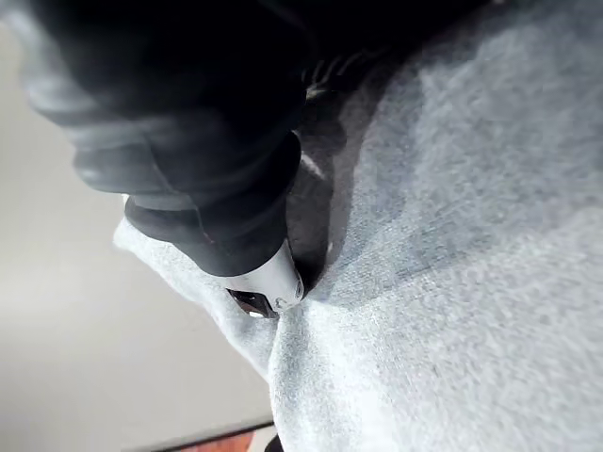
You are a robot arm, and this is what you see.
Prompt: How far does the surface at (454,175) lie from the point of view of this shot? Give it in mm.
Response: About 74 millimetres

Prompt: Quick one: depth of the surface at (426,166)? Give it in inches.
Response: About 3.1 inches

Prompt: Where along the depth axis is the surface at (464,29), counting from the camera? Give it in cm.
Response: About 6.8 centimetres

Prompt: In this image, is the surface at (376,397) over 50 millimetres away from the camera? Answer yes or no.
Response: Yes

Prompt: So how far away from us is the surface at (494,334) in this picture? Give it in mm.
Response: About 67 millimetres

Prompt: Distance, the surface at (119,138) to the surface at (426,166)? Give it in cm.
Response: About 7.3 centimetres

